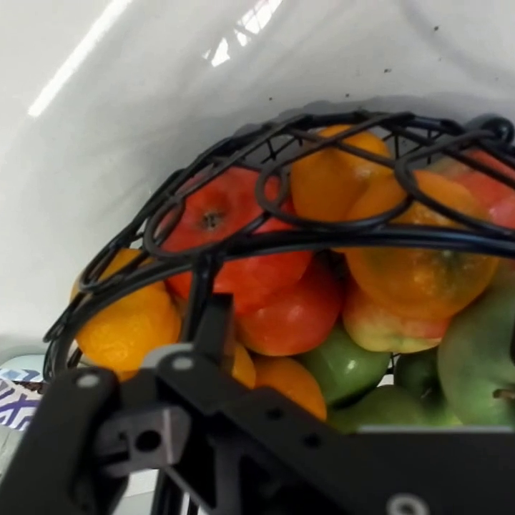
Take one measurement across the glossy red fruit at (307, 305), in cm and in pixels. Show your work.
Actual span ≈ 5.2 cm
Edge pixels: (249, 348), (342, 281)
Span in pixels = sqrt((342 - 249)^2 + (348 - 281)^2) = 115 px
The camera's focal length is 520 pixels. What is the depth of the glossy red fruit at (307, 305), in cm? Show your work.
Depth = focal length * actual span / span in pixels = 520 * 5.2 / 115 = 23.5 cm
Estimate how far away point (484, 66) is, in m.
0.219
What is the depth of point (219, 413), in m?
0.093
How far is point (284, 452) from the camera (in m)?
0.082
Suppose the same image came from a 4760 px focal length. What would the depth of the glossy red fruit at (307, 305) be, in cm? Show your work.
Depth = focal length * actual span / span in pixels = 4760 * 5.2 / 115 = 215.2 cm
